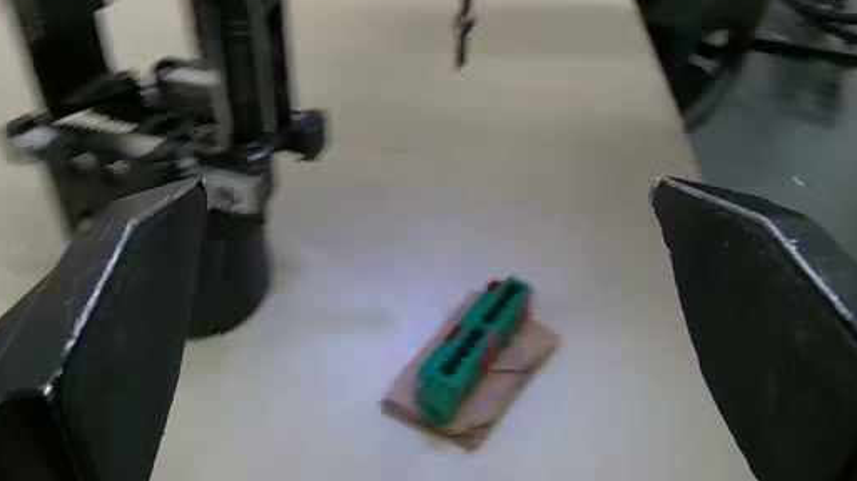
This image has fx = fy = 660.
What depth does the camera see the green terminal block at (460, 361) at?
0.179 m.
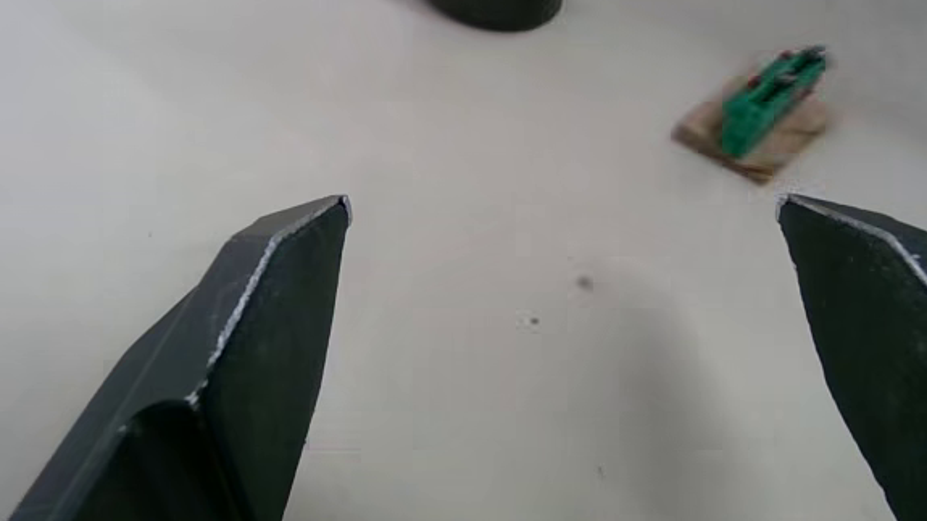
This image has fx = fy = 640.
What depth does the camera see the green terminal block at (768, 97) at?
0.178 m.
